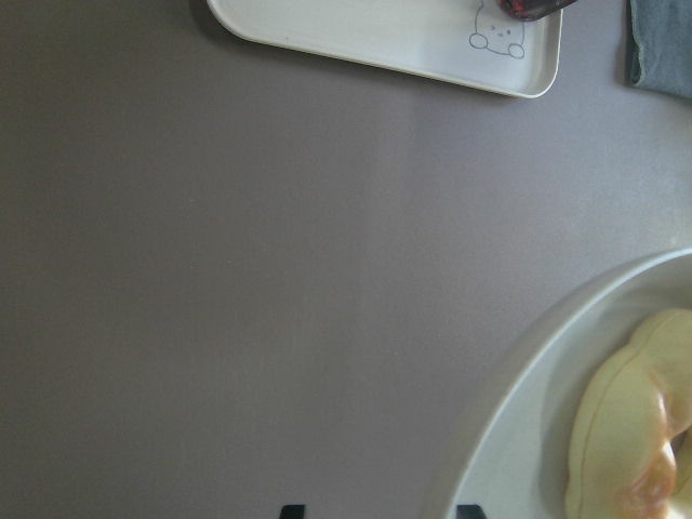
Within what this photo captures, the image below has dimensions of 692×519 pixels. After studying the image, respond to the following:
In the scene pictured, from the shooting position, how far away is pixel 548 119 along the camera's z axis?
0.46 metres

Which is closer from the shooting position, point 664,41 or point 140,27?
point 140,27

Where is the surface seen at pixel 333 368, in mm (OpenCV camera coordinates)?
(-10, 83, 394)

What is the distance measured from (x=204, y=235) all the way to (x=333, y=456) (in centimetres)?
20.2

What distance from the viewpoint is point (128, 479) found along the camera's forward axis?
337 mm

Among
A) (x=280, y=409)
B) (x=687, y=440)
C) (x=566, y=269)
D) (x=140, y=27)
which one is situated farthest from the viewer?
(x=566, y=269)

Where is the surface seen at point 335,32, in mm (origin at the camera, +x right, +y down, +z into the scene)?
(-8, -168, 367)

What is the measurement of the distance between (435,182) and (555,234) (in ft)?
0.48

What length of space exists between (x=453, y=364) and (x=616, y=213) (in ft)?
0.79

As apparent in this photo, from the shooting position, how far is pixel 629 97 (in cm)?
50.5

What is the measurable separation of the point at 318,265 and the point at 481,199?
0.16 m

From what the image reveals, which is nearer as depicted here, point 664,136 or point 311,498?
point 311,498

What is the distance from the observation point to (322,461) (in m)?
0.40

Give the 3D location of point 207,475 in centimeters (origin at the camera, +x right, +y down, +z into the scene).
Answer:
(-10.0, 15.2, 35.9)

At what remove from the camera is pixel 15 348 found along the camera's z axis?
0.994 ft

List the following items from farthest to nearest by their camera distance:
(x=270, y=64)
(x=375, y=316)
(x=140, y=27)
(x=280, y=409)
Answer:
(x=375, y=316) > (x=280, y=409) > (x=270, y=64) > (x=140, y=27)

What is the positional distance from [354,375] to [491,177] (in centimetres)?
20.8

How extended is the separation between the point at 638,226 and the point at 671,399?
1.296 feet

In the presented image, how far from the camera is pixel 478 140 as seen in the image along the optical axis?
0.43m

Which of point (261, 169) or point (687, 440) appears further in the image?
point (261, 169)

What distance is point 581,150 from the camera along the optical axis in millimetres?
484

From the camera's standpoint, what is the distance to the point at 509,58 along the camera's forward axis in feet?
1.43

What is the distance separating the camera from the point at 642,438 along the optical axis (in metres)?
0.18
